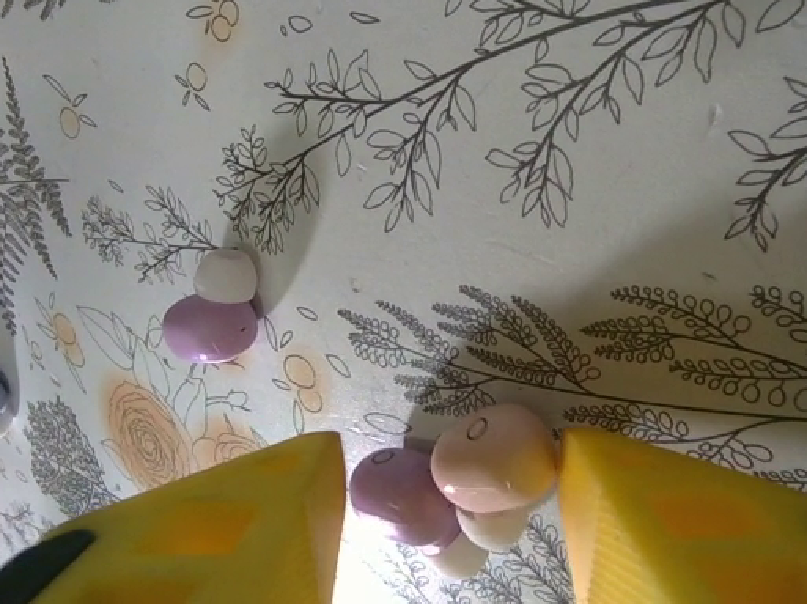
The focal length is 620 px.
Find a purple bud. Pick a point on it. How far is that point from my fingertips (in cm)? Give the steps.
Where the fingertips would meet: pixel (452, 460), depth ≈ 9.3 cm
Purple bud: pixel (397, 494), depth ≈ 10.6 cm
Forward = object depth - fingertip depth = 10.6 - 9.3 = 1.3 cm
Right of the fingertips ≈ -0.9 cm
Down from the fingertips ≈ 1.1 cm
Straight-line distance = sqrt(forward^2 + right^2 + down^2) = sqrt(1.3^2 + (-0.9)^2 + 1.1^2) = 1.9 cm
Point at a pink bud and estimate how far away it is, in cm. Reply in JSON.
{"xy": [496, 456], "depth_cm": 9.4}
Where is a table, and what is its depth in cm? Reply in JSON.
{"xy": [645, 164], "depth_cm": 8.2}
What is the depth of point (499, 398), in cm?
10.5
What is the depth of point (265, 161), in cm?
11.9
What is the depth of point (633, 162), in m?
0.083
